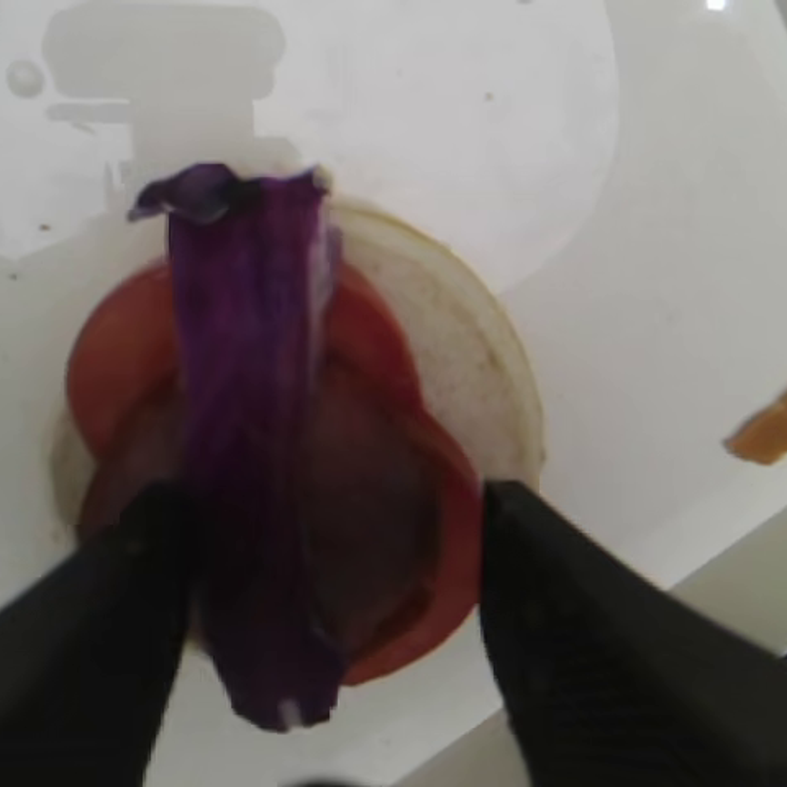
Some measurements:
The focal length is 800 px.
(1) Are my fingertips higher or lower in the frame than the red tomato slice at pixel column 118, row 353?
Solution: lower
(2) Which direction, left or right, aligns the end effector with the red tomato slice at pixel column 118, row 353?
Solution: left
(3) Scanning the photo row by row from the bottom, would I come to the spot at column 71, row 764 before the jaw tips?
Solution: yes
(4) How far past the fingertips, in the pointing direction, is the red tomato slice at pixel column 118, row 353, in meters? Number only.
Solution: 0.015
